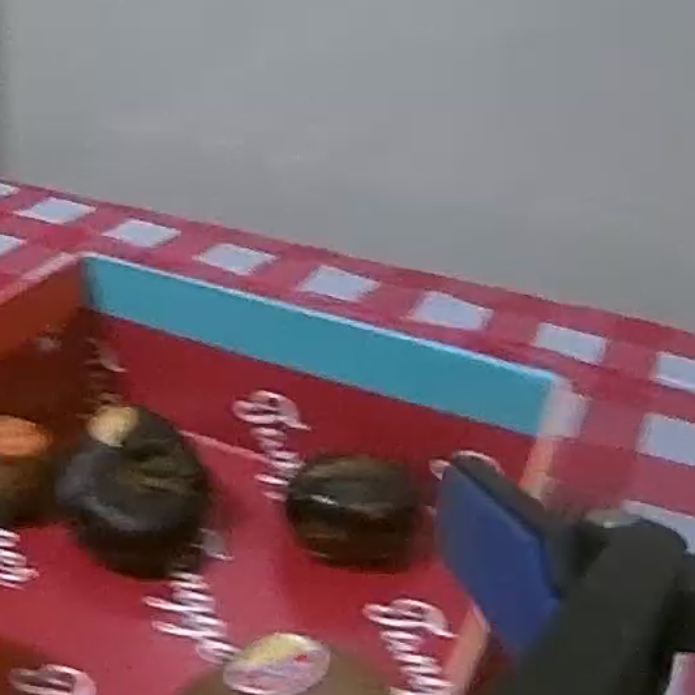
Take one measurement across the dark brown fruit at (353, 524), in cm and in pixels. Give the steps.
Real size ≈ 3.3 cm
Opposite edges: (351, 566), (358, 455)
Size in pixels = √((358 - 351)² + (566 - 455)²) = 111 px
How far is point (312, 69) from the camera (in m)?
0.53
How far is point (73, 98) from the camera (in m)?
0.61
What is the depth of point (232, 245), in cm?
50.0
